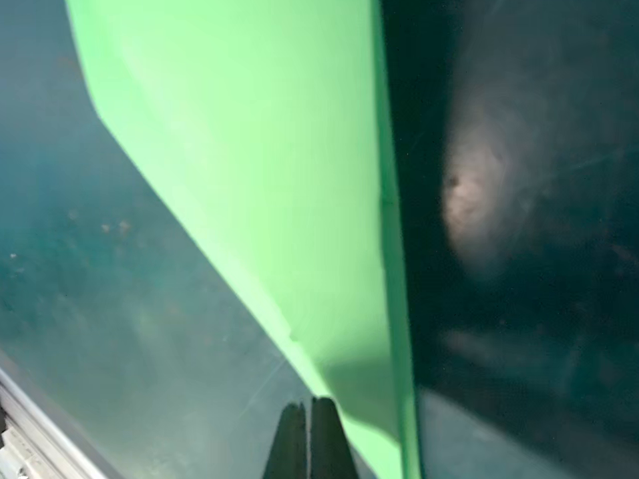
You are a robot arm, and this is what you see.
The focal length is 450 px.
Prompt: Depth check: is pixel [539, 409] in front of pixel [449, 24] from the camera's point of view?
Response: no

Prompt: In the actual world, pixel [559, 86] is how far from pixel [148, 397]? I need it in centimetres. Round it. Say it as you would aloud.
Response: eighteen centimetres

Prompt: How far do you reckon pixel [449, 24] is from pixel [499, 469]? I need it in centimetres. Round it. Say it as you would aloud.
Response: nine centimetres

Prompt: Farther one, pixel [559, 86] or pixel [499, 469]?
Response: pixel [499, 469]

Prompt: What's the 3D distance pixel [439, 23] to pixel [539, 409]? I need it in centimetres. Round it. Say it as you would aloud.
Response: seven centimetres

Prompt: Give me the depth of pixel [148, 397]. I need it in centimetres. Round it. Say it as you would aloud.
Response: nineteen centimetres

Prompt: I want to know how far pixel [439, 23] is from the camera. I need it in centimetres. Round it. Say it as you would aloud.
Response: seven centimetres

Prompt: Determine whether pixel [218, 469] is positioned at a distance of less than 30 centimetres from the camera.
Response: yes

